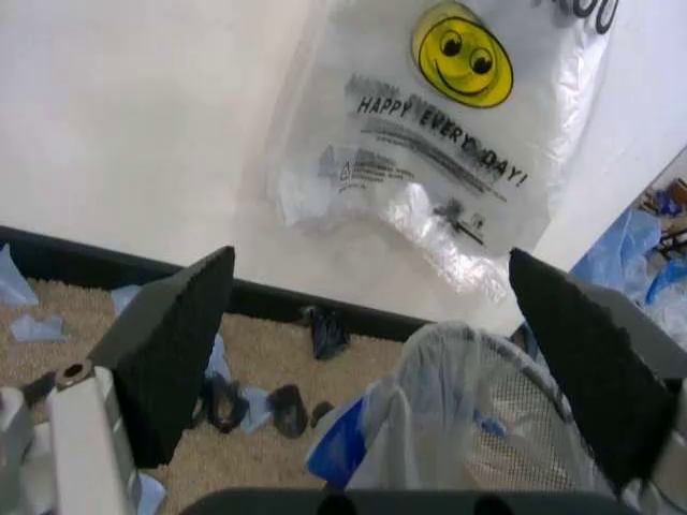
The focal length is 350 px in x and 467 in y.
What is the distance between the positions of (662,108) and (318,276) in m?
0.55

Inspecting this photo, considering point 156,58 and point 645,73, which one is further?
point 645,73

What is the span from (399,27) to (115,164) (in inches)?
12.23

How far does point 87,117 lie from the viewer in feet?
1.10

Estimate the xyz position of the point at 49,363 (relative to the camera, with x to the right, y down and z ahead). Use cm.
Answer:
(-31.6, 8.3, 37.4)

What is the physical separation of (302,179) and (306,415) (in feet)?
0.86

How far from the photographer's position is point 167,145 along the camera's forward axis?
0.37 metres

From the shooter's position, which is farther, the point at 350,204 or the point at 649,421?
the point at 350,204

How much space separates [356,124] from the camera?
1.218 ft

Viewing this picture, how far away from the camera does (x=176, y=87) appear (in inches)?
13.37

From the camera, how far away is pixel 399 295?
0.61 metres

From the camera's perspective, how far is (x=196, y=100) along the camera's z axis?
351 mm

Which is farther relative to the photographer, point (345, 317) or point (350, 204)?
point (345, 317)

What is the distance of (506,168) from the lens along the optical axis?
0.40 meters

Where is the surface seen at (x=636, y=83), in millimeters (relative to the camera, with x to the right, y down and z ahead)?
(408, -185, 478)

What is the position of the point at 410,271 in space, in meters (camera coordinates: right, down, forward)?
(0.115, 0.014, 0.580)

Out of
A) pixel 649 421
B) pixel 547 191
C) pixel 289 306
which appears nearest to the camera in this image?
pixel 649 421

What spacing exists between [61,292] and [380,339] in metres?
0.48

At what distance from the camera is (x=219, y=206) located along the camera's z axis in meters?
0.43

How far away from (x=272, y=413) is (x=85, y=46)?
1.191ft

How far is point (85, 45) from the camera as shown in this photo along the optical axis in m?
0.30

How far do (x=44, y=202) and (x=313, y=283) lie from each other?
1.094 ft

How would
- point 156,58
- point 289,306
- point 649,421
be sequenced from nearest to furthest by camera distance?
point 649,421 → point 156,58 → point 289,306
